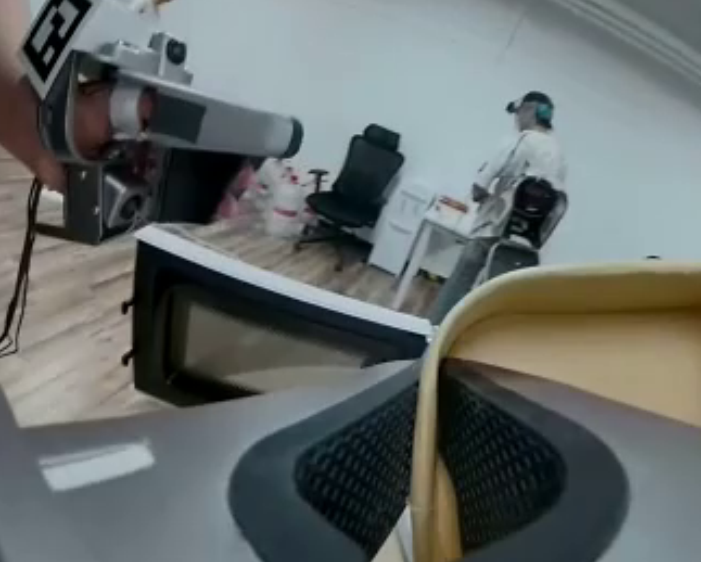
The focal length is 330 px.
**Tell me how much more distant point (391, 111) is than the dark-windowed door at (265, 315). (in m)**
2.34 m.

**From this vantage point, how far off is point (589, 235) (m)?**
2.38 m.

**Now find how far point (391, 111) is from point (524, 9). (in m)**
1.59 m.

**Report the point-to-point distance between point (393, 144) and the dark-windowed door at (265, 315). (in m)**
2.60 m.

**How far off is point (671, 122) from whoever took this picture (m)?**
1.77 m.

**Can you tell how far point (524, 9) is from the camera (m)?**
2.00 m.

